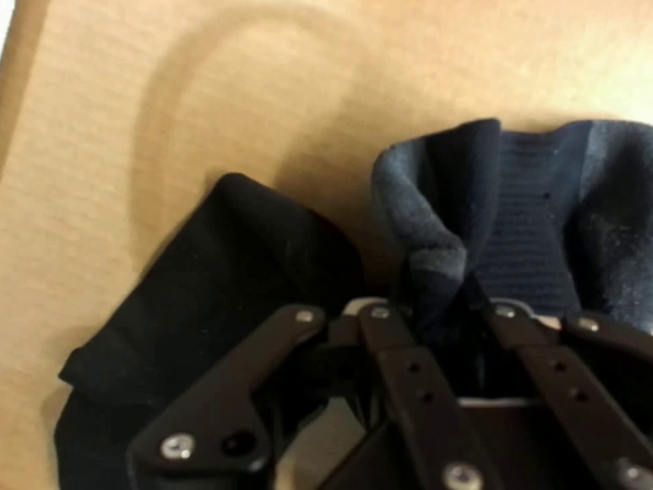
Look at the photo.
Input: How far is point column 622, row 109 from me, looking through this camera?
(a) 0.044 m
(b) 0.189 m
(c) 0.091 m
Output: (b) 0.189 m
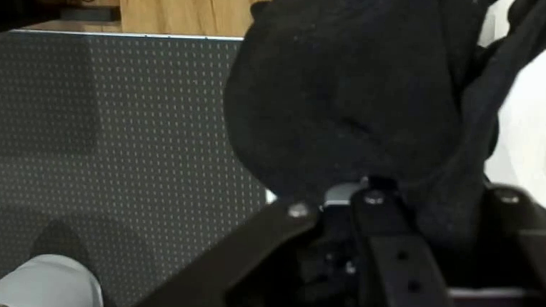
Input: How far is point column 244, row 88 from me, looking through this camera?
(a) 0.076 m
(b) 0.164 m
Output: (b) 0.164 m
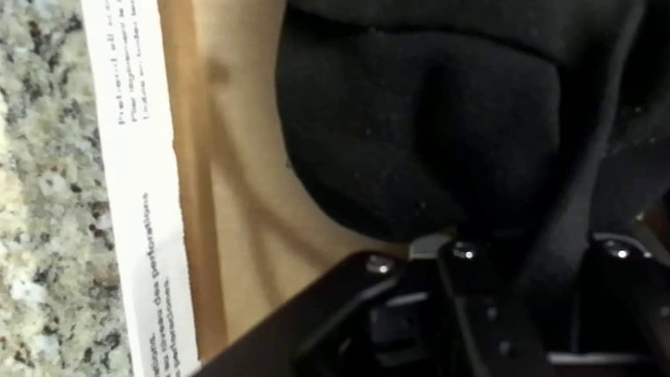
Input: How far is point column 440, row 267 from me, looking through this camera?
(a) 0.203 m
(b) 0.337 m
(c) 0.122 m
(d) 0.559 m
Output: (c) 0.122 m
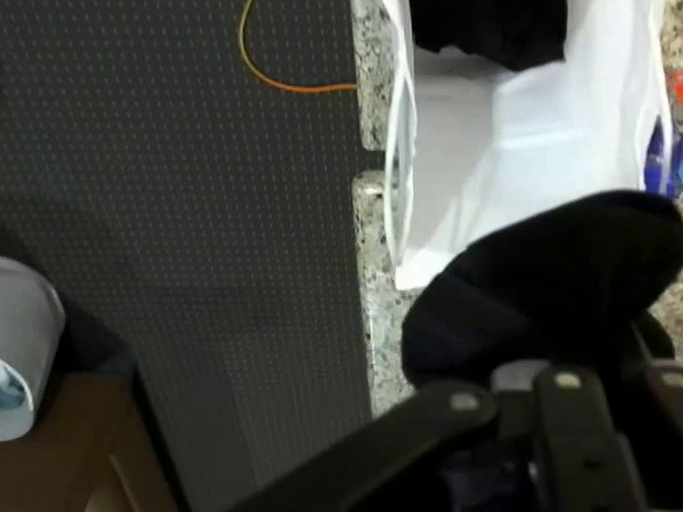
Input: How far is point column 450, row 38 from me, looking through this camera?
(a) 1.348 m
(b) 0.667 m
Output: (b) 0.667 m
